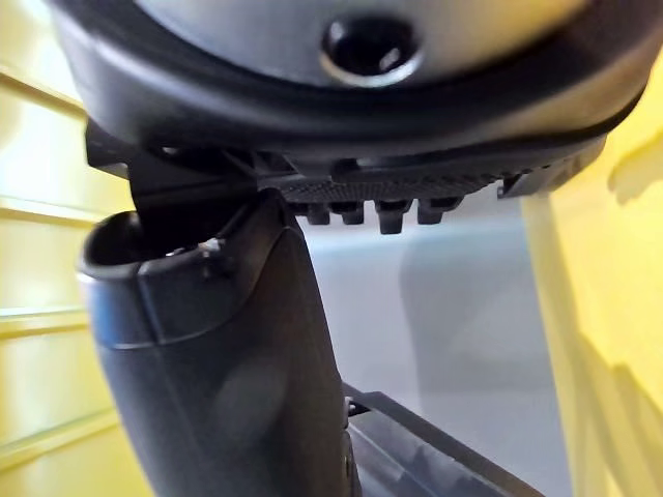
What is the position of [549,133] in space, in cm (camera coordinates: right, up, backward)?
(4.2, 2.4, -6.1)

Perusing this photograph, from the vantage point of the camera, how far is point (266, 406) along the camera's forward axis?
0.061 metres

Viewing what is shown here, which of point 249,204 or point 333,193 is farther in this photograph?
point 333,193

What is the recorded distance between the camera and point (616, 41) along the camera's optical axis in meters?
0.050

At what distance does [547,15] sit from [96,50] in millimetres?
68

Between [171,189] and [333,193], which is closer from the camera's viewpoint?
[171,189]

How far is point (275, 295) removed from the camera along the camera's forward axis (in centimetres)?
6.2

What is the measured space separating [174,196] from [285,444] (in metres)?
0.056

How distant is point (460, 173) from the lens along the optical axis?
0.234ft

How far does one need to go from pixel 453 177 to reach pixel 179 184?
2.35 inches

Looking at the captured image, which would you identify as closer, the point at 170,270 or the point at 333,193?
the point at 170,270

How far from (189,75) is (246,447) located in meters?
0.068

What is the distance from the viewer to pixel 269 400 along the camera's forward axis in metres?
0.062

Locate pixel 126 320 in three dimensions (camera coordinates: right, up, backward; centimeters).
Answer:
(-3.3, -1.0, -4.8)

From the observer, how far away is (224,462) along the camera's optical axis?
61 millimetres

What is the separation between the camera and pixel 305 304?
2.82 inches

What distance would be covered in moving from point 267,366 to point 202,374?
0.012 metres

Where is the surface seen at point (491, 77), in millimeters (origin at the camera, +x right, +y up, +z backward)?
(26, 30, -52)

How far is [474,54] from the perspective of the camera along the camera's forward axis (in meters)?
0.050

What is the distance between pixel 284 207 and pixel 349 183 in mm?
18

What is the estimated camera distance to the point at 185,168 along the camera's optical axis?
0.201ft
